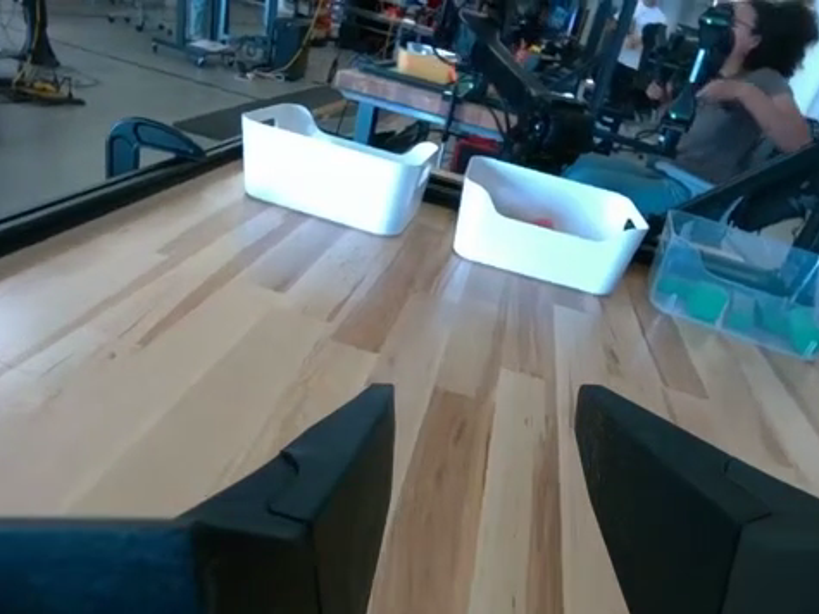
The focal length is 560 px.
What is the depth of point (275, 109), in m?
0.636
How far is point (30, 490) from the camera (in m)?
0.244
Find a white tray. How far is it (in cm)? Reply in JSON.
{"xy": [356, 183], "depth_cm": 57.0}
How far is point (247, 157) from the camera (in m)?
0.583
